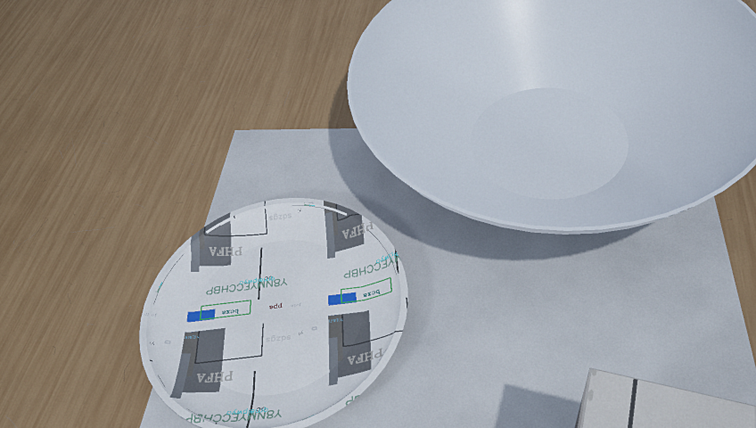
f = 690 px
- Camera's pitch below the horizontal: 51 deg
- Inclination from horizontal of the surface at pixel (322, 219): 23 deg
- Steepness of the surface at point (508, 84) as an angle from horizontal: 35 deg
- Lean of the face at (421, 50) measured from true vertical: 48 deg
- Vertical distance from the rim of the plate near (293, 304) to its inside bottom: 0.009 meters
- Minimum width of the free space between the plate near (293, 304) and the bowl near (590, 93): 0.038 meters
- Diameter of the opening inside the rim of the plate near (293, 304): 0.137 meters
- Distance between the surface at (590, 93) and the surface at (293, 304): 0.234 meters
